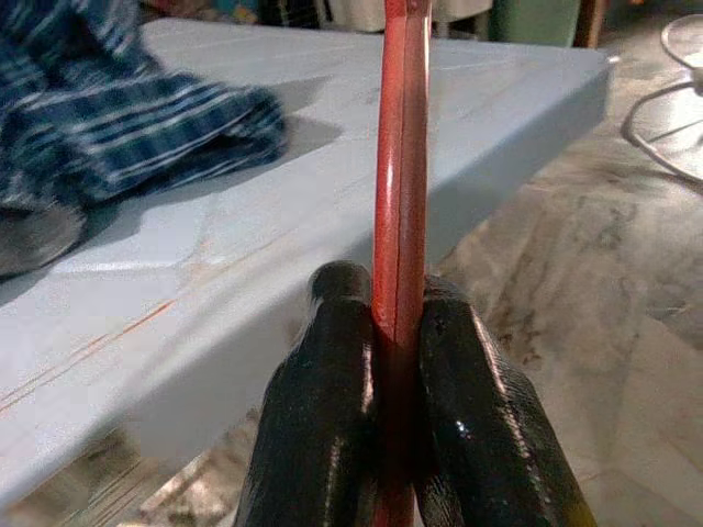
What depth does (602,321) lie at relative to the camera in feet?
3.33

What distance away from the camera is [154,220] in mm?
243

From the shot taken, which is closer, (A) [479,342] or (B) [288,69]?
(A) [479,342]

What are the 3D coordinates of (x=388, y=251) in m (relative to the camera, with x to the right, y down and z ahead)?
(0.005, -0.002, 0.076)

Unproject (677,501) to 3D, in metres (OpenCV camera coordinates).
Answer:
(0.545, 0.406, 0.763)

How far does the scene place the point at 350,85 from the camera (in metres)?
0.37

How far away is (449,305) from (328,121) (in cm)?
26.7

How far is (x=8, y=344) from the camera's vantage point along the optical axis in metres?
0.18

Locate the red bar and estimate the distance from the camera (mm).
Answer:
(402,132), 81 mm

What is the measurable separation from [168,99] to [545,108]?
0.22 metres

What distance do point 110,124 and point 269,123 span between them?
83 millimetres

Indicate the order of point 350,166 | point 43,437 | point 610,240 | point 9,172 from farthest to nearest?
point 610,240 > point 350,166 > point 9,172 > point 43,437

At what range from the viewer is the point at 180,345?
170mm

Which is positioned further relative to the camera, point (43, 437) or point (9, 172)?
point (9, 172)

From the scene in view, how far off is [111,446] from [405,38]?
0.490 feet

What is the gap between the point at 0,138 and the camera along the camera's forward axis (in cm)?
20.3

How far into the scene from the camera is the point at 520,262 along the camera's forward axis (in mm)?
1188

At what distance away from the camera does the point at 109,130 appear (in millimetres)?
215
